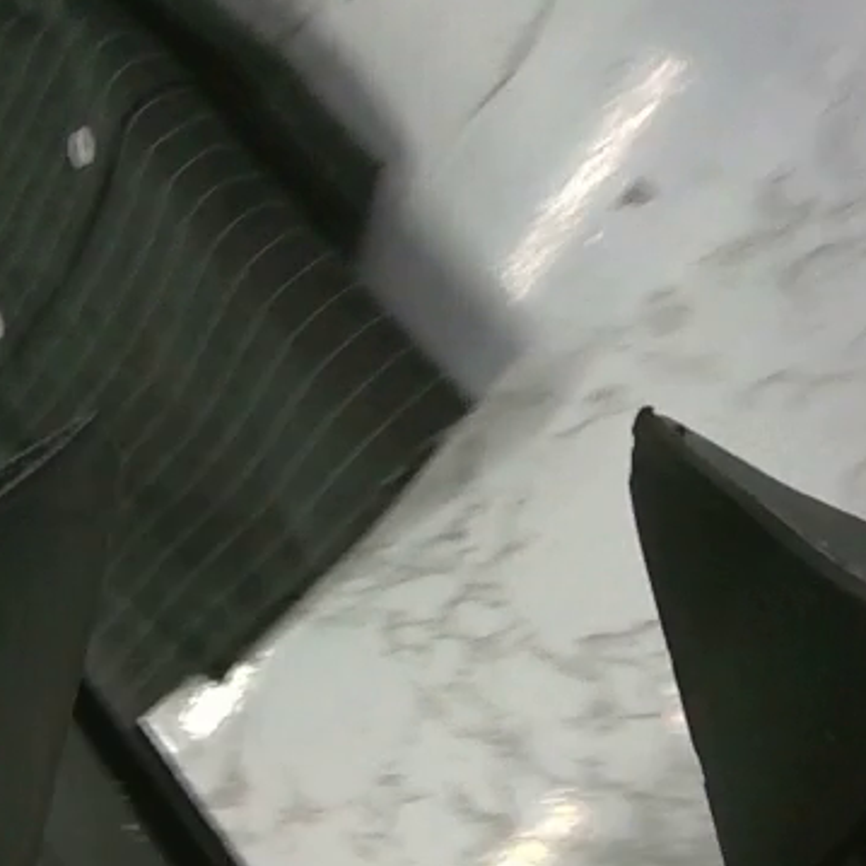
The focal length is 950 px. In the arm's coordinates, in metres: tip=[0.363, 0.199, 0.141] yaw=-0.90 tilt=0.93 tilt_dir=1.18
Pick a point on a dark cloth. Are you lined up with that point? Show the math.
Dark cloth: at (158, 278)
Where the gripper would land, going straight down: (639, 343)
Gap right in the picture ≈ -0.140 m
Gap up in the picture ≈ 0.017 m
Picture right, in the arm's axes = (cos(yaw), sin(yaw)) = (cos(-0.90), sin(-0.90)) = (0.622, -0.783)
Picture up, in the arm's axes = (-sin(yaw), cos(yaw)) = (0.783, 0.622)
Move = gap right × picture right + gap up × picture up = -0.140 × (0.622, -0.783) + 0.017 × (0.783, 0.622) = (-0.074, 0.120) m
New position = tip + move = (0.363, 0.199) + (-0.074, 0.120) = (0.289, 0.319) m
Distance to move = √((-0.074)² + 0.120²) = 0.141 m
Lined up (within 0.02 m)? 0.141 ≥ 0.02, so no
